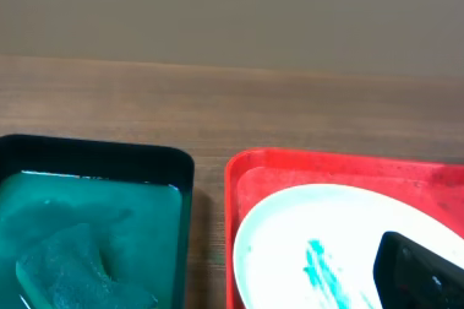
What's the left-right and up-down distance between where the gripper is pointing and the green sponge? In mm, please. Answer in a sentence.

Adjust 56 mm to the left and 133 mm down.

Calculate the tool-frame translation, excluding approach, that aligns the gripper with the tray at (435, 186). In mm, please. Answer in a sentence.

The in-plane displacement from the gripper axis to the tray at (435, 186) amounts to 250 mm to the right and 160 mm down.

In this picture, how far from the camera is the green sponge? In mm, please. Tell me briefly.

235 mm or so.

